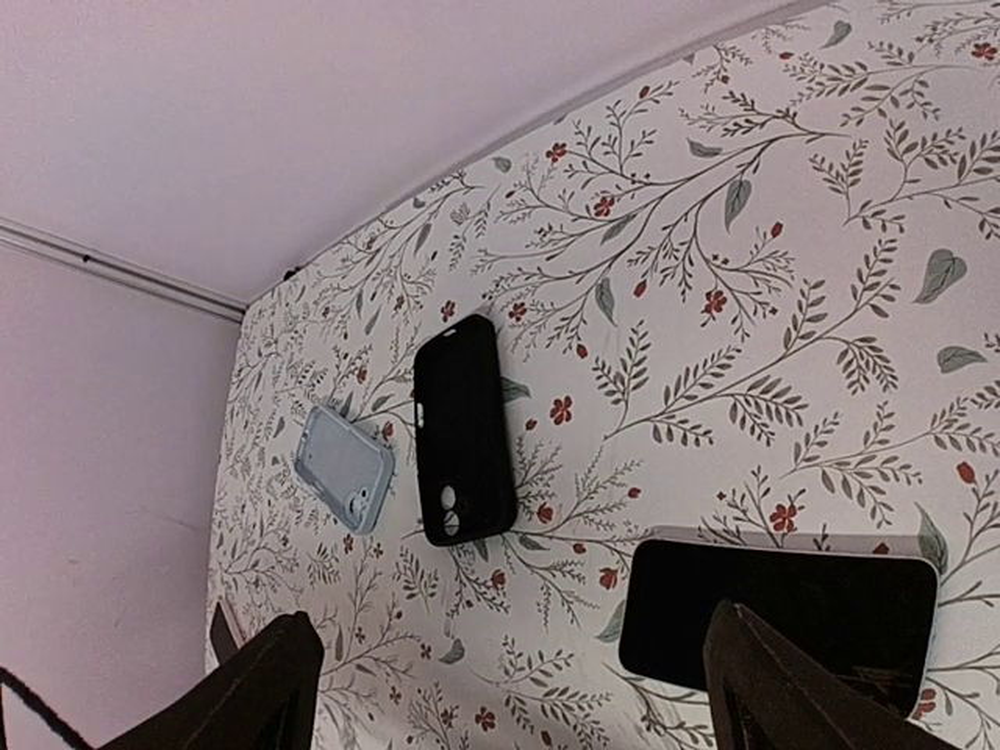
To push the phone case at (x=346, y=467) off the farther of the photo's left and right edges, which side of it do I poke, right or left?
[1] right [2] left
[2]

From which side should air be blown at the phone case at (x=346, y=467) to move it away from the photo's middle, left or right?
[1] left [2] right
[2]

